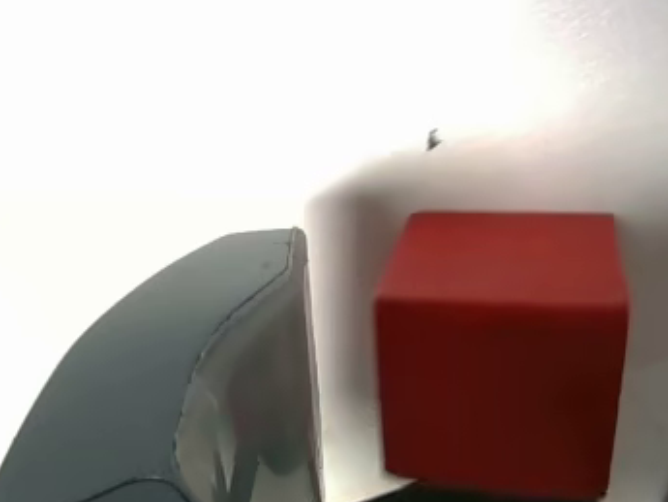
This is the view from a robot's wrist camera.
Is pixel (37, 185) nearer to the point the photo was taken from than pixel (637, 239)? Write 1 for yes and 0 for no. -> 0
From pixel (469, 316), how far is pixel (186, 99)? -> 0.079m.
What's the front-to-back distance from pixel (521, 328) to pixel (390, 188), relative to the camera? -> 0.041m.
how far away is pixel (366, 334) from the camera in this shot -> 0.175m.
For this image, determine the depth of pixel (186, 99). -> 0.161m.
